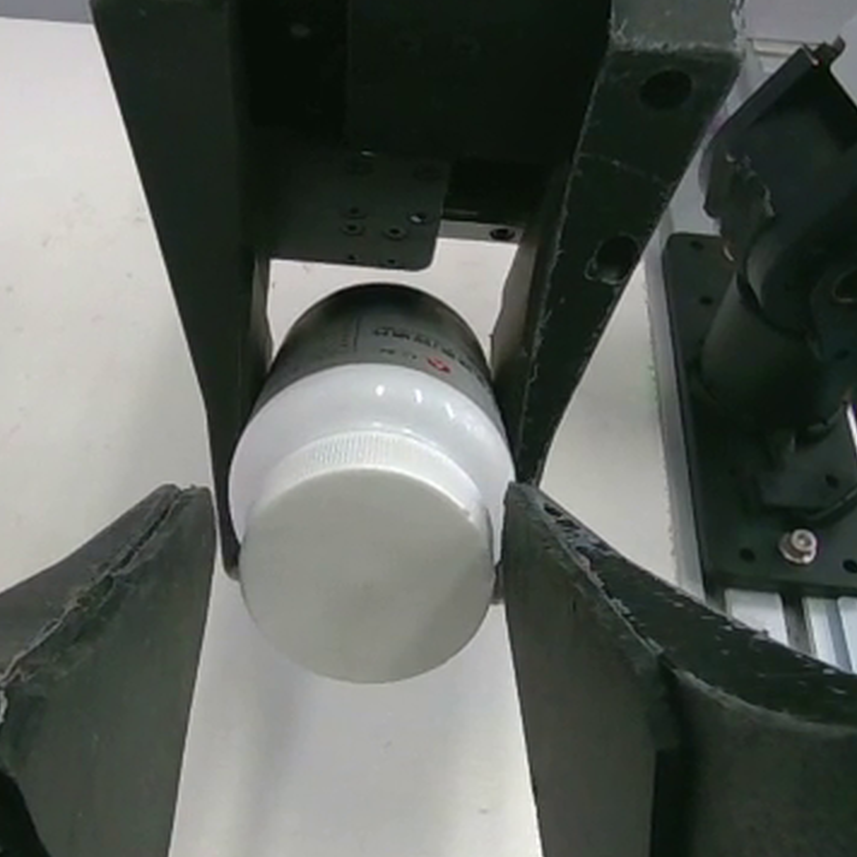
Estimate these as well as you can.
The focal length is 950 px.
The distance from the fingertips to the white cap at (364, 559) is 1 cm.
